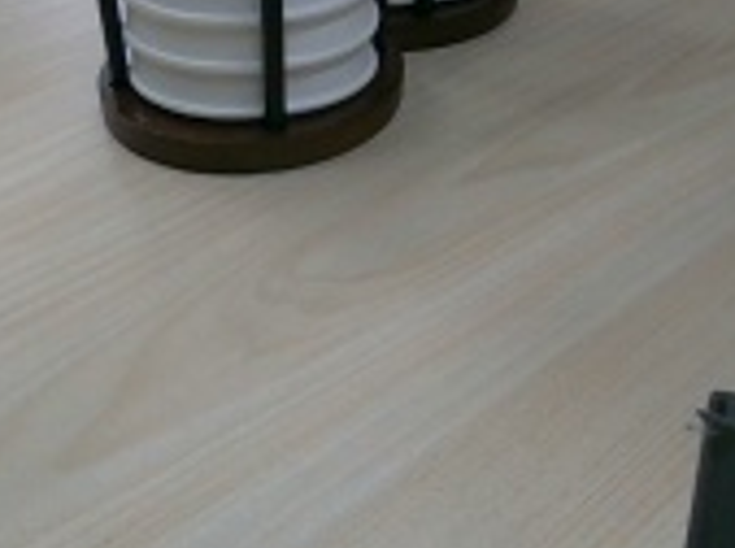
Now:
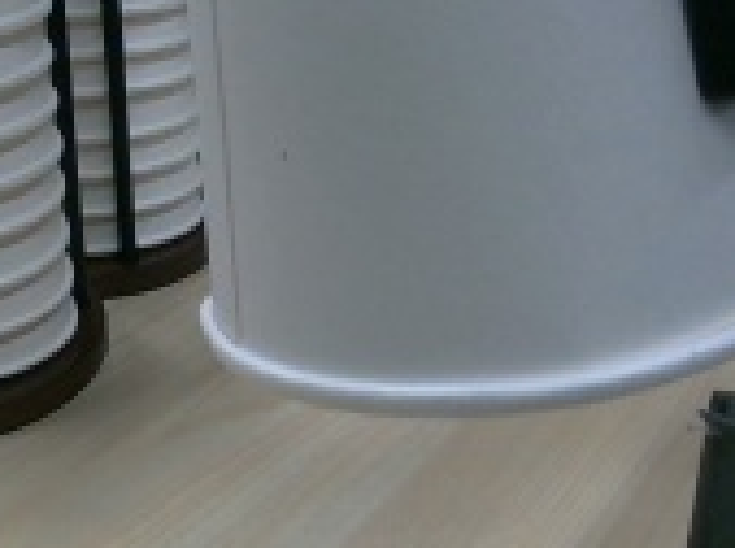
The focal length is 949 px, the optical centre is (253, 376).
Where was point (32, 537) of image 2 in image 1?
[338, 258]
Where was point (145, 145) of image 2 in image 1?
out of view
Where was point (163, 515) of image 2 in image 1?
[465, 250]
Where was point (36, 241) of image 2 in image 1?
out of view
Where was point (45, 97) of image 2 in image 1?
out of view
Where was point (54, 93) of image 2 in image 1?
out of view
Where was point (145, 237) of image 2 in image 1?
out of view
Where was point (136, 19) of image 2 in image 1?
out of view
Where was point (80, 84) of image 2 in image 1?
out of view
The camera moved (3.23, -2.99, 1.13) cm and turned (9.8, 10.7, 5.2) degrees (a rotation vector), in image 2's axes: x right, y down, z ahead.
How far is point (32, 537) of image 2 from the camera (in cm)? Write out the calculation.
In image 1: (338, 258)
Lens distortion: small
Without the rotation = (338, 258) rotated by (-9.8, -10.7, -5.2) degrees = (156, 422)
Disparity in x = 156 - 32 = 124 px
Pixels from centre = 156 - 253 = -97 px
Depth = (focal length · move right - pixels from centre · move ahead) / disparity = (949 · 3.23 - (-97) · 1.13) / 124 = (3065.27 - (-109.61)) / 124 = 3174.88 / 124 = 25.6 cm
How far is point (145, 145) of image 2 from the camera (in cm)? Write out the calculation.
In image 1: out of view, so can't triangulate
Depth ≈ 33.7 cm
